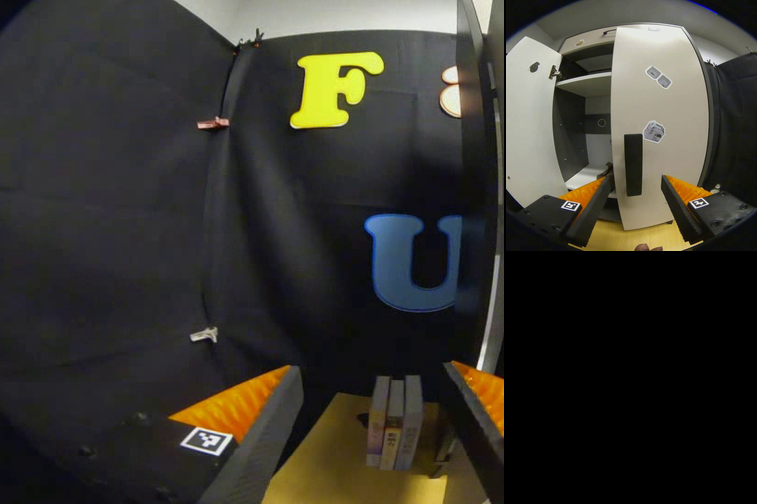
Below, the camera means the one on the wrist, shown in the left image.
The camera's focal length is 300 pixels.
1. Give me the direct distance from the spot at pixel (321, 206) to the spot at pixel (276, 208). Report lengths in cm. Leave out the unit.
13.6
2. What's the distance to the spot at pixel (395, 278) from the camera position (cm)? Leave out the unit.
77.7
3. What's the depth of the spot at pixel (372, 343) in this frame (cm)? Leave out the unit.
82.5
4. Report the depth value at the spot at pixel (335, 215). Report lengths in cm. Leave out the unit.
82.9
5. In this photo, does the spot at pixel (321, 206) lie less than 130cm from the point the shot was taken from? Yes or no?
yes
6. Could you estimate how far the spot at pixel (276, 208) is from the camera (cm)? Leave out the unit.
87.6
